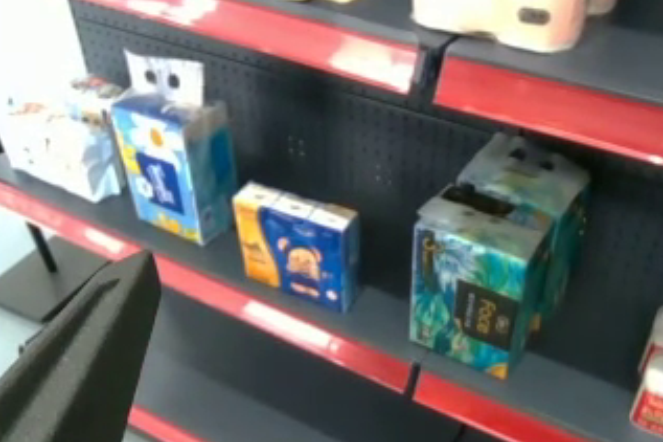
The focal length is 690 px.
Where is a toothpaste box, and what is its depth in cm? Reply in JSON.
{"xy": [298, 231], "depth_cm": 83.0}
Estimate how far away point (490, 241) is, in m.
0.713
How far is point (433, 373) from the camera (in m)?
0.818
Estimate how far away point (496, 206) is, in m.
0.747
